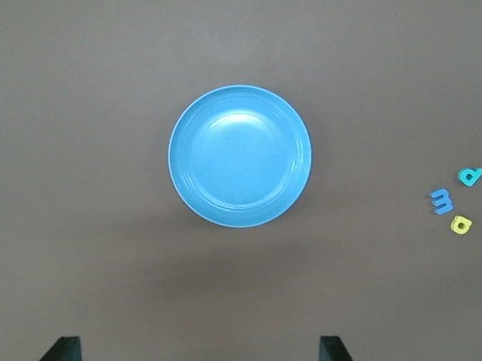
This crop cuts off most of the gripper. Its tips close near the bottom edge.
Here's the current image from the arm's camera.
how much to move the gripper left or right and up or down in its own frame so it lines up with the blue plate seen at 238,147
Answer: 26 mm to the right; 91 mm up.
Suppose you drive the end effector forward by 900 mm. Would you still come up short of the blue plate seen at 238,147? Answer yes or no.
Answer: No.
